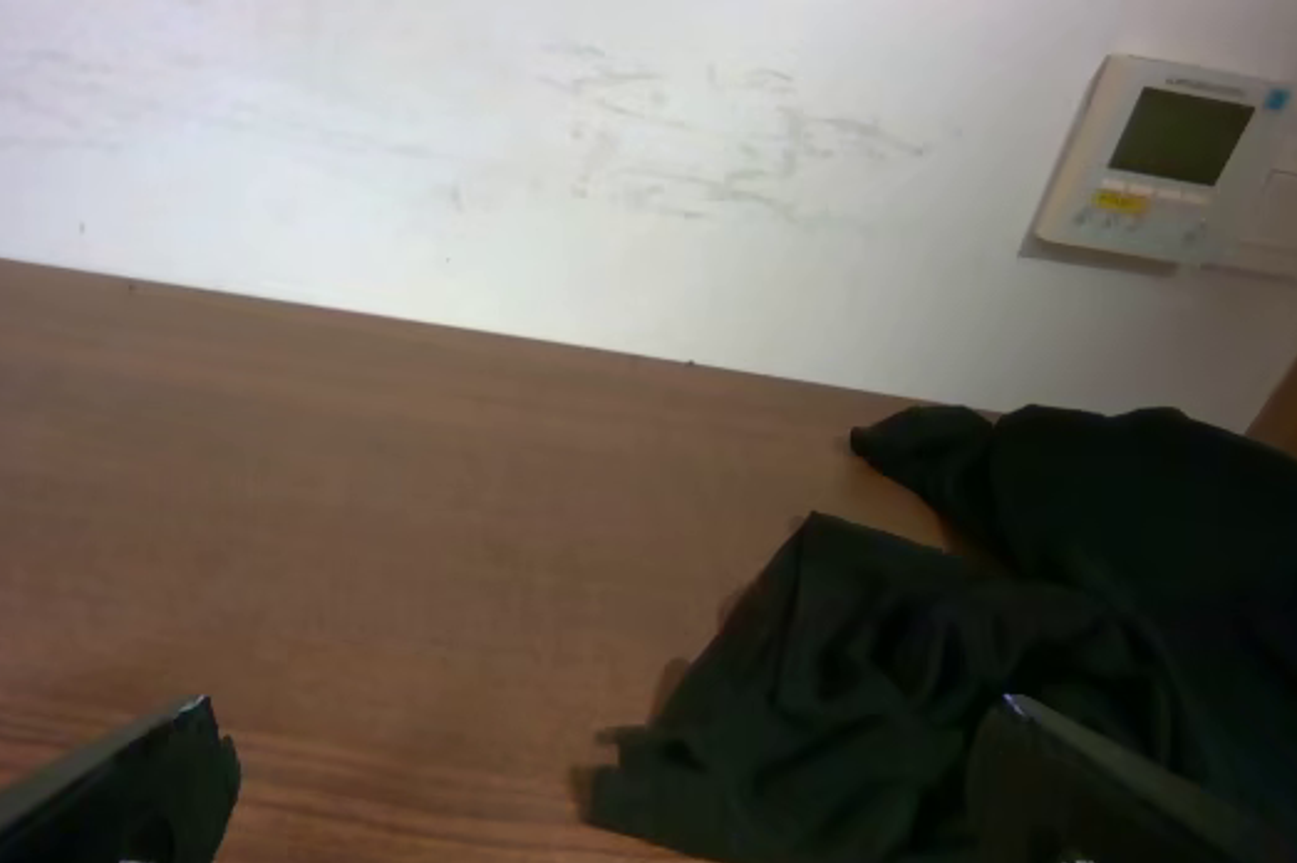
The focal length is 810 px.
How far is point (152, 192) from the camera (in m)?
0.568
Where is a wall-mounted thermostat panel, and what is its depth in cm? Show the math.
Pixel: (1176, 162)
Edges: (1143, 257), (1182, 62)
Apparent size = sqrt((1182 - 1143)**2 + (257 - 62)**2) = 199 px
Actual size ~ 12.9 cm
Depth = focal length * actual size / apparent size = 810 * 12.9 / 199 = 52.5 cm
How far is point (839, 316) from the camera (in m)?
0.616
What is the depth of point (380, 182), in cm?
56.7
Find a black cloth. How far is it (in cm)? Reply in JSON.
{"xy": [978, 670], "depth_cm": 31.3}
